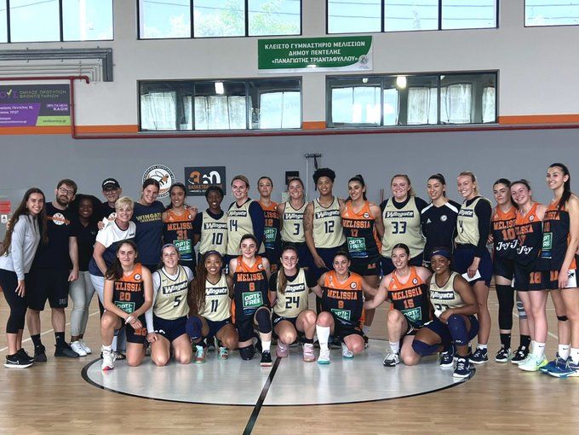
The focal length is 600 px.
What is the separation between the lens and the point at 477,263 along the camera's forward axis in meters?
4.75

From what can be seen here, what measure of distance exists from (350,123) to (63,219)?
650 centimetres

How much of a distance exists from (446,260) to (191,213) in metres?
2.41

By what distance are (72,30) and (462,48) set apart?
22.9 feet

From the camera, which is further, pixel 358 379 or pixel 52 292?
pixel 52 292

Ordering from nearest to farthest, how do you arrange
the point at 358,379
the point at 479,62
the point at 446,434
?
1. the point at 446,434
2. the point at 358,379
3. the point at 479,62

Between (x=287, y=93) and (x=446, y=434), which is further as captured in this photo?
(x=287, y=93)

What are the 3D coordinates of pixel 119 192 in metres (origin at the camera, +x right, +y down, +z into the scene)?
(-1.57, -0.23, 5.52)

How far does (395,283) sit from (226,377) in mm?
1532

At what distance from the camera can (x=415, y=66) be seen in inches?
408

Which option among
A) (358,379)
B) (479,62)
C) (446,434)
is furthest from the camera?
(479,62)

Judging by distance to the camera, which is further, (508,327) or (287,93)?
(287,93)

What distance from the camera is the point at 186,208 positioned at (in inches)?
223

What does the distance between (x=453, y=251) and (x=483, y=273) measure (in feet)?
0.97

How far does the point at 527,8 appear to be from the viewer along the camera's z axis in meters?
10.2

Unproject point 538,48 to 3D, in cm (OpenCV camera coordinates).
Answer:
(423, -287, 1014)

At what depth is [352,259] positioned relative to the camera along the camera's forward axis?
543 centimetres

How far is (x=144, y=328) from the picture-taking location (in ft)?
15.9

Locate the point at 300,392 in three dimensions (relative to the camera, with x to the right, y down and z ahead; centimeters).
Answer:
(8, 117, 401)

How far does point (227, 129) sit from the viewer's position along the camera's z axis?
35.4 ft

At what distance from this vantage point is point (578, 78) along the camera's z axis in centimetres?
1007

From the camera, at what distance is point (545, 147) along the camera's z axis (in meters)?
10.2

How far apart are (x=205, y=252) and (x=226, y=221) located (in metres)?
0.42
